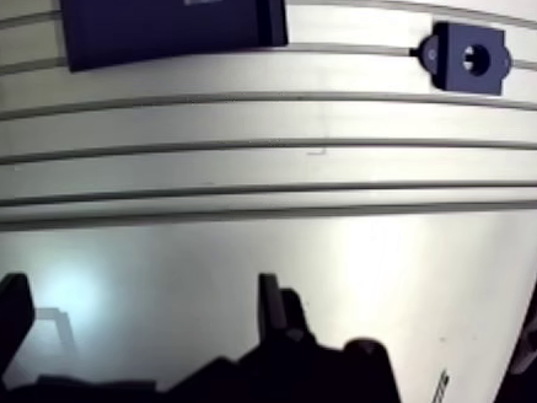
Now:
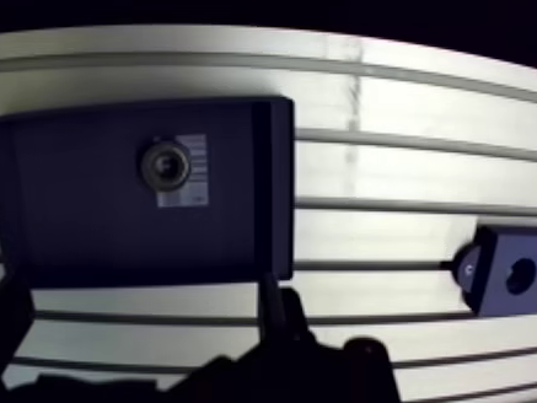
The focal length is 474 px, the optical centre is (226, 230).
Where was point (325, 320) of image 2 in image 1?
[317, 94]
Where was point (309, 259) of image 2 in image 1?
[301, 42]
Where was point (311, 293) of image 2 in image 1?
[304, 70]
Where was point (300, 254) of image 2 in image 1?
[294, 38]
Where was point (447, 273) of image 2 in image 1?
[415, 59]
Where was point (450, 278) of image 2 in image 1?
[418, 62]
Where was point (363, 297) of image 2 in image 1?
[348, 75]
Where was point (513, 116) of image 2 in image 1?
out of view
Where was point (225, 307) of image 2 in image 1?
[239, 83]
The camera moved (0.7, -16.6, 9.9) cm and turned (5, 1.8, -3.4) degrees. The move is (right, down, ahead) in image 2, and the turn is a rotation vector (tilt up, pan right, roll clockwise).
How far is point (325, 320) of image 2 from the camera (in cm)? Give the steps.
Same point in image 1: (317, 94)
Lens distortion: too large to triangulate
Depth by eye ≈ 38.2 cm
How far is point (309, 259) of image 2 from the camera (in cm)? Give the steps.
Same point in image 1: (301, 42)
Lens distortion: too large to triangulate
Depth by eye ≈ 35.7 cm
